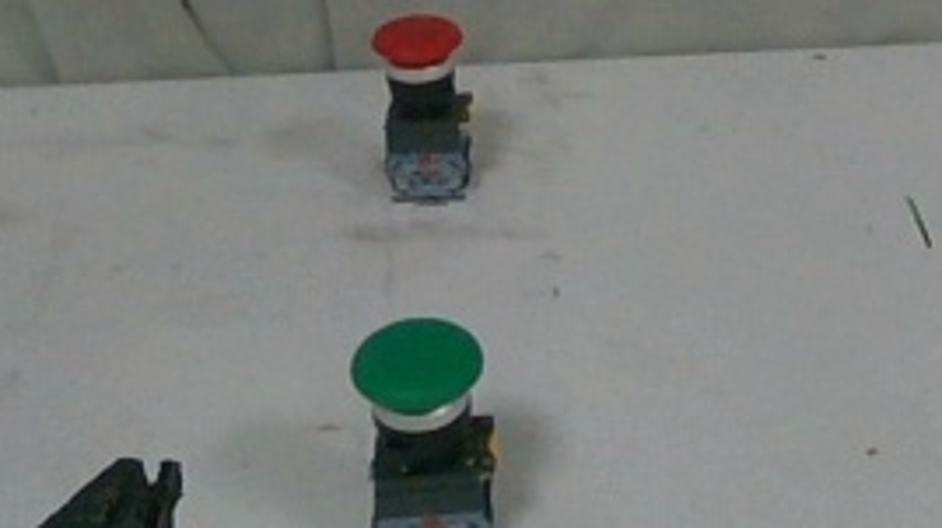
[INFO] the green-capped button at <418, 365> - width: 3.8 centimeters
